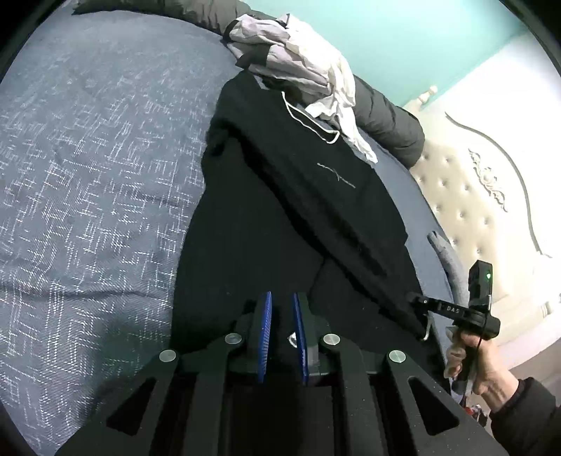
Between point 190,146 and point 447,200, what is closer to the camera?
point 190,146

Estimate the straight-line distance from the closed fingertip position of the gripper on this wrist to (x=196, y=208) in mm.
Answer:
83

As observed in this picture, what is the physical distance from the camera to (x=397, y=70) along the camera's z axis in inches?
33.30

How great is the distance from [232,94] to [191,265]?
0.196m

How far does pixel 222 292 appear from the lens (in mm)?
122

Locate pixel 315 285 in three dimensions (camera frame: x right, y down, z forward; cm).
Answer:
(2.9, 4.1, 18.6)

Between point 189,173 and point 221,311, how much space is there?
0.113m

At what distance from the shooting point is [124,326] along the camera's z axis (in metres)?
0.088

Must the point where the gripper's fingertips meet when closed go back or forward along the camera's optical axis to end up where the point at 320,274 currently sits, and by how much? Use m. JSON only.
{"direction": "forward", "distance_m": 0.064}

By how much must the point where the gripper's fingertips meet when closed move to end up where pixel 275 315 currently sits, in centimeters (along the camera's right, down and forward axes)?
(-0.4, 1.9, 1.2)

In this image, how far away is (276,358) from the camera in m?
0.128

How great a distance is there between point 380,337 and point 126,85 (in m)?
0.404

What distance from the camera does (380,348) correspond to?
0.192 meters

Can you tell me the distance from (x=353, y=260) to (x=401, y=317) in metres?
0.113

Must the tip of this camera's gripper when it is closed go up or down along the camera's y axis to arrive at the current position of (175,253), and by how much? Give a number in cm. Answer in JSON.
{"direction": "up", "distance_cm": 2.5}

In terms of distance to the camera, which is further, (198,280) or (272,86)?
(272,86)

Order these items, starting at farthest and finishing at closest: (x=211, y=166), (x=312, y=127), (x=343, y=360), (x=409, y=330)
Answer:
(x=312, y=127), (x=409, y=330), (x=211, y=166), (x=343, y=360)

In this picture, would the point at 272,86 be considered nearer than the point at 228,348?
No

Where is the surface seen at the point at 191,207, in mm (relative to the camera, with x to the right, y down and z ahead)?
(-68, -23, 151)

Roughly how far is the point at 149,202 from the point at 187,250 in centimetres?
4.8

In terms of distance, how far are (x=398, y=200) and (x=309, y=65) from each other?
47.3 cm

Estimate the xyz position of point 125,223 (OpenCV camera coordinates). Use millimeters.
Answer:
(-101, -10, 113)

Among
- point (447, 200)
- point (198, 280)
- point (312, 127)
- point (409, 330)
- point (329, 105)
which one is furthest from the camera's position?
point (447, 200)

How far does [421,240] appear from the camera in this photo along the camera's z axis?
572 mm

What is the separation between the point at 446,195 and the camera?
835 millimetres

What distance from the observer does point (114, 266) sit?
0.099 m

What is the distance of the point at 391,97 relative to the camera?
1027 millimetres
